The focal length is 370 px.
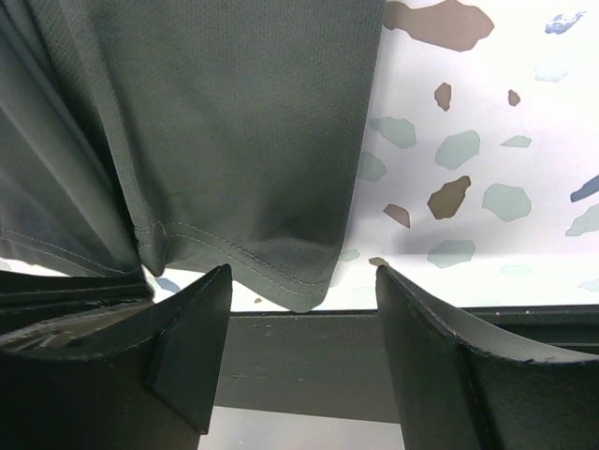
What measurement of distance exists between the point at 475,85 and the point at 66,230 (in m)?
0.184

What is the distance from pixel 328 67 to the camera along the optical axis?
0.366ft

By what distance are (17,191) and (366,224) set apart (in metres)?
0.162

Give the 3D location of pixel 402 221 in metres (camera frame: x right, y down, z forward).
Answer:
(0.038, -0.004, 0.148)

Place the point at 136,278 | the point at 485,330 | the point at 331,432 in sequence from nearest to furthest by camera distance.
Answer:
the point at 485,330 < the point at 136,278 < the point at 331,432

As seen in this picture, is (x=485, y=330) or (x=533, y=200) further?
(x=533, y=200)

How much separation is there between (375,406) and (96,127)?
0.731 feet

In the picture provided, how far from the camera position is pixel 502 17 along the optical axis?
0.319 feet

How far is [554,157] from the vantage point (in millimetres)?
118

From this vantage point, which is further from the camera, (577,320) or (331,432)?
(331,432)

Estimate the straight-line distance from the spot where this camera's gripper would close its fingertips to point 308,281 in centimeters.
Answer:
1.7

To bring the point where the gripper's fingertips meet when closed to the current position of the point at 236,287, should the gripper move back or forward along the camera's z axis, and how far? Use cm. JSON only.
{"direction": "forward", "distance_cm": 5.1}

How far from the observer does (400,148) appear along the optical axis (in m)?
0.128

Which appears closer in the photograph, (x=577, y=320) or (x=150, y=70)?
(x=150, y=70)

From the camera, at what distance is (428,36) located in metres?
0.104

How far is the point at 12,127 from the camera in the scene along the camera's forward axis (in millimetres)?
147

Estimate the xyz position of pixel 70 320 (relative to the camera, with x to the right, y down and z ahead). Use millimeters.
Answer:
(-83, 31, 129)

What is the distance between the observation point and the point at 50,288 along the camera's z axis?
128mm

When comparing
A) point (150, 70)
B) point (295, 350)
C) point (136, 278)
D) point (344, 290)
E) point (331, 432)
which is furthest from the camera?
point (331, 432)

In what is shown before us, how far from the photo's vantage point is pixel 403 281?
0.125 metres

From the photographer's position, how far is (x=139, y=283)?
154 millimetres

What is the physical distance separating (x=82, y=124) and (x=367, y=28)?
0.372 feet

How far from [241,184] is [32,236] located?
0.124m

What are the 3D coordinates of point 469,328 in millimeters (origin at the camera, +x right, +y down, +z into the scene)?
(37, 22, 84)

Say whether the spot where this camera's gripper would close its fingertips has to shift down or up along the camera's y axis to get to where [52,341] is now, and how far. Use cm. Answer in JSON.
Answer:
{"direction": "down", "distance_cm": 1.8}

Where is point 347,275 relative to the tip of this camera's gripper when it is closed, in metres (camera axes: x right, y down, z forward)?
(0.021, 0.003, 0.025)

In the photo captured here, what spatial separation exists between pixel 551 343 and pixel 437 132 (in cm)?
11.2
